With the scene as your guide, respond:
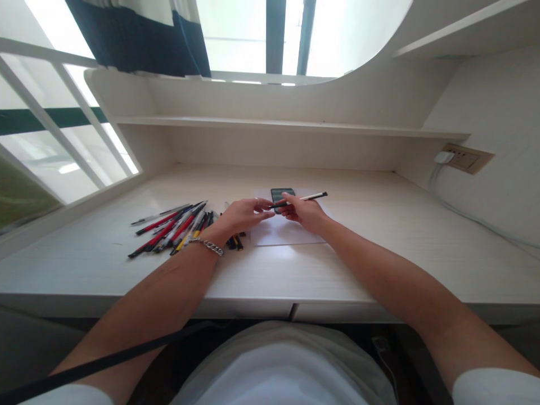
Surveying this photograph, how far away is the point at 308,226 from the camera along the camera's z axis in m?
0.350

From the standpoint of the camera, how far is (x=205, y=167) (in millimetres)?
856

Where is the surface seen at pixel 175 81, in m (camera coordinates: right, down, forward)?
(-0.322, -0.549, 0.617)

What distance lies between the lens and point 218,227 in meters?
0.303

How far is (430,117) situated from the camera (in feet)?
1.911

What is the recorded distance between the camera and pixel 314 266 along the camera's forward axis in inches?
12.41

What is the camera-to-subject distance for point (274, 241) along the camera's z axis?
369 millimetres

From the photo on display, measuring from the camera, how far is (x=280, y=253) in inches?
13.36

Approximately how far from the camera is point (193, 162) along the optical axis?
0.840 meters

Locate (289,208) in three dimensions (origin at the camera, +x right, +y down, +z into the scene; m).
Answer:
(0.045, 0.017, 0.399)

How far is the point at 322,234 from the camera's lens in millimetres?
330

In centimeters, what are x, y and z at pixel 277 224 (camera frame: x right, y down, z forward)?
(1.8, 7.0, 42.5)
